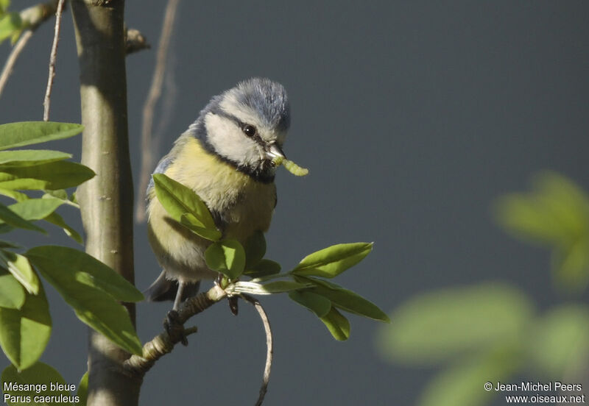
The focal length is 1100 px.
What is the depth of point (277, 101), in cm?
53.1
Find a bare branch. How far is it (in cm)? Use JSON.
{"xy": [174, 335], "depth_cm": 39.2}
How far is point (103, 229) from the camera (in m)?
0.403
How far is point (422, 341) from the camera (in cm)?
23.8
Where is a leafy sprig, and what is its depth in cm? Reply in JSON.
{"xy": [266, 268], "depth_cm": 40.5}
